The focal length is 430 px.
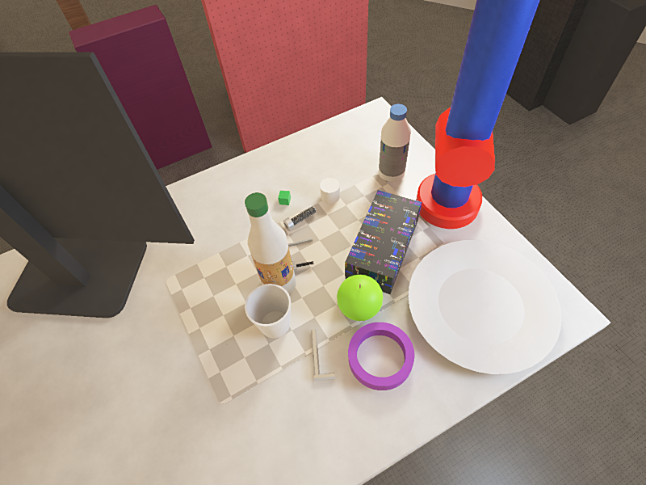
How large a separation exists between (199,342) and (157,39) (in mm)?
1415

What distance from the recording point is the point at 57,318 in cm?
76.1

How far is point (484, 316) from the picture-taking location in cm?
71.2

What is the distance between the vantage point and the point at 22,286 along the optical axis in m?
0.790

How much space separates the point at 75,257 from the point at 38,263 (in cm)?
9.6

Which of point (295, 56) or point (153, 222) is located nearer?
point (153, 222)

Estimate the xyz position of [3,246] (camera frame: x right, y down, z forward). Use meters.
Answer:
(-1.408, 0.020, 1.901)

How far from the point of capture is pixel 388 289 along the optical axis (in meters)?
0.737

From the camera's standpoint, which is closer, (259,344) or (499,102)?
(499,102)

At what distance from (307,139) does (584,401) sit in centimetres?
124.2

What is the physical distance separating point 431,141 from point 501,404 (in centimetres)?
124.1

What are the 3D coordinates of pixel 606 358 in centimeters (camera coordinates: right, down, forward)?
(97.6, 39.8, 148.3)

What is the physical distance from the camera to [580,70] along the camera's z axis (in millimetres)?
1946

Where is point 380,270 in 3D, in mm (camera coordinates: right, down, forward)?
(95, 46, 710)

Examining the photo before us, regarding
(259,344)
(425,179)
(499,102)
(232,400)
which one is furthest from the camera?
(425,179)

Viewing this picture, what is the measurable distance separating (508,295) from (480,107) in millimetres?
318

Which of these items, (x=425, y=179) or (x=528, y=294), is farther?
(x=425, y=179)

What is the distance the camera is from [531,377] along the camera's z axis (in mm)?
1461

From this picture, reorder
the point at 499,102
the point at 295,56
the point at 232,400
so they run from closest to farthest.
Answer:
the point at 499,102 → the point at 232,400 → the point at 295,56

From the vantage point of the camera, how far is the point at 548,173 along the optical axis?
1.960 metres

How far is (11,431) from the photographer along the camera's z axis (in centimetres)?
65.8

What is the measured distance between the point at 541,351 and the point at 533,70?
6.039 feet

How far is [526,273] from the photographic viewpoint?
74.2cm
